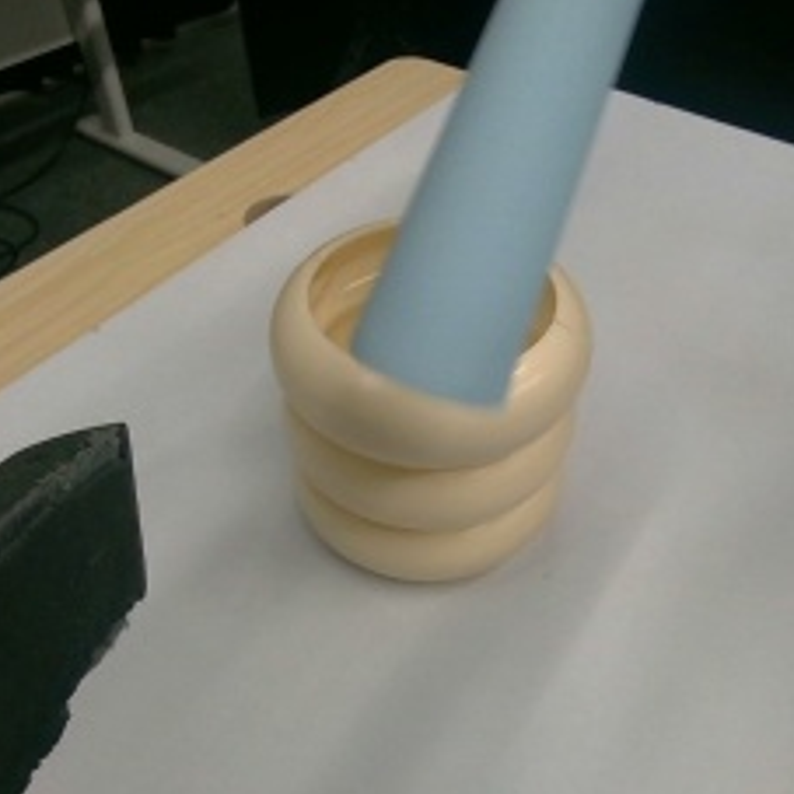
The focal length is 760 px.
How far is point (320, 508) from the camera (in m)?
0.266
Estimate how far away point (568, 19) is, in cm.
17.1
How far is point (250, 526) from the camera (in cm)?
29.3
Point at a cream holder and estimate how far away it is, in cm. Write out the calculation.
Position in the image: (431, 473)
Endpoints: (277, 373), (569, 444)
Size in the image = √((569 - 277)² + (444 - 373)²) = 301 px
Physical size ≈ 9.9 cm
Depth = focal length × physical size / size in the image = 760 × 9.9 / 301 = 25.0 cm
